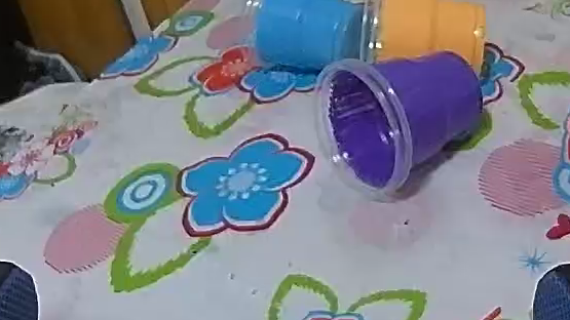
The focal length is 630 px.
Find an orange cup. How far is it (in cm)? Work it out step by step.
Pixel: (428, 23)
Edge pixels: (376, 22), (485, 34)
Span in the image = √((485 - 376)² + (34 - 22)²) = 110 px
Actual span ≈ 7.2 cm
Distance = focal length · actual span / span in the image = 630 · 7.2 / 110 = 41.2 cm
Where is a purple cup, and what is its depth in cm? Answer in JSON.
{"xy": [396, 124], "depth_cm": 31.5}
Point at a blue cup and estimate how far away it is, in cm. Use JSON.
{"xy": [306, 26], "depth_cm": 45.5}
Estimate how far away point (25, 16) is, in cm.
111.9
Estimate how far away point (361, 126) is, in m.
0.39
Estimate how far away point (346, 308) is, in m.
0.29
